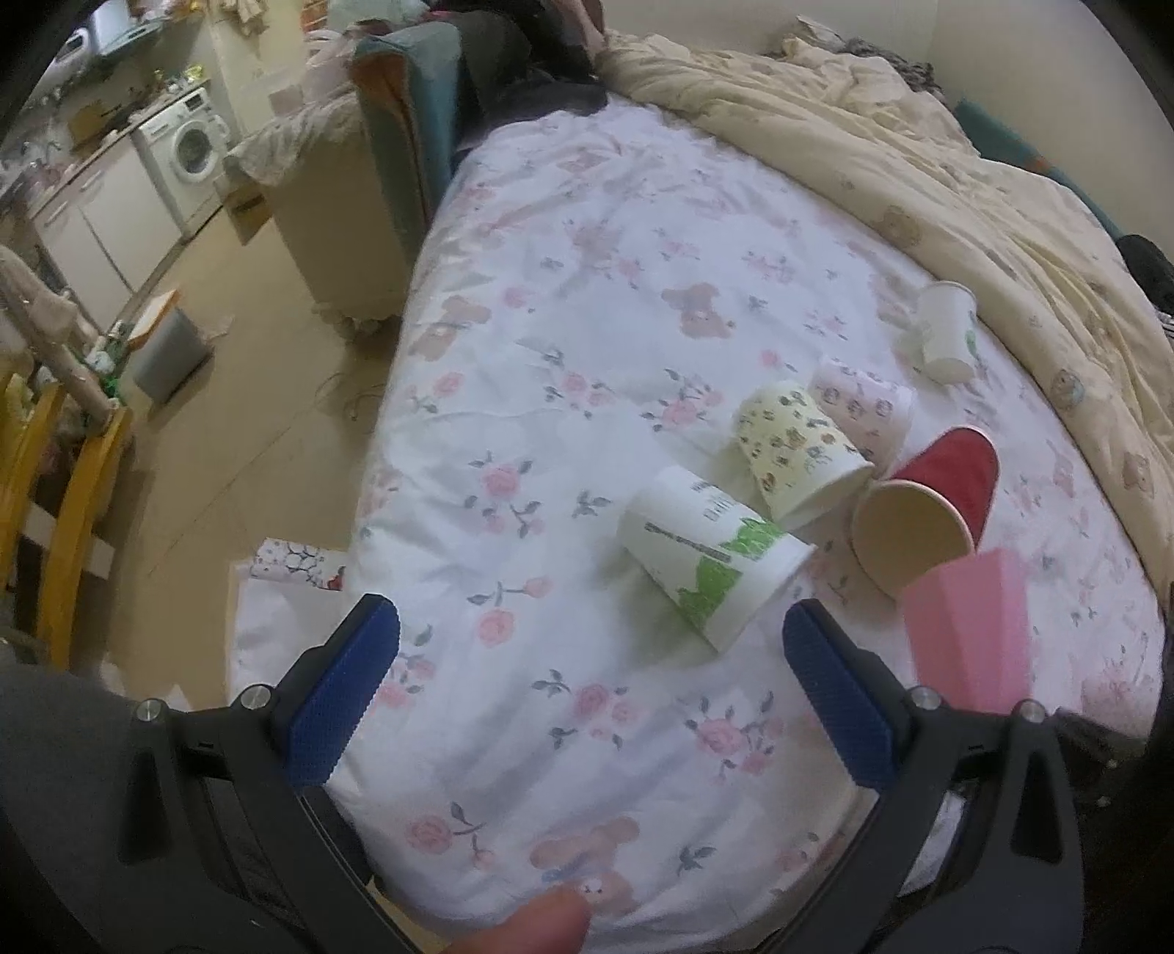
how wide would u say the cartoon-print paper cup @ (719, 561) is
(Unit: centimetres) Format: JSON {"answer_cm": 5.4}
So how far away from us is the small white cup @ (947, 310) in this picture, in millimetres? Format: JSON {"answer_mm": 300}
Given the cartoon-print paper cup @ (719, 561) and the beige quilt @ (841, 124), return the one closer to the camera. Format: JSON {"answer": "cartoon-print paper cup"}
